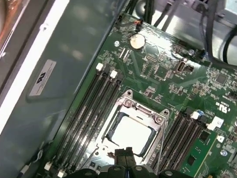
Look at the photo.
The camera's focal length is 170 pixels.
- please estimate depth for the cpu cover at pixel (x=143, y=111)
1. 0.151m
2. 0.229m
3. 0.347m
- 2
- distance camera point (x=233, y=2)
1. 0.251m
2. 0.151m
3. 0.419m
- 2
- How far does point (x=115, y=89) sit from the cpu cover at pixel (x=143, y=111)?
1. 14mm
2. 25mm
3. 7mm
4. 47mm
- 4
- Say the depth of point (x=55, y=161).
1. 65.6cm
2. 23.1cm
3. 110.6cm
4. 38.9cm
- 2
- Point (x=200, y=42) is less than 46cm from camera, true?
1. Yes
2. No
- 1
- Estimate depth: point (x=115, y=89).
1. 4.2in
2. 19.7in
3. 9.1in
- 3
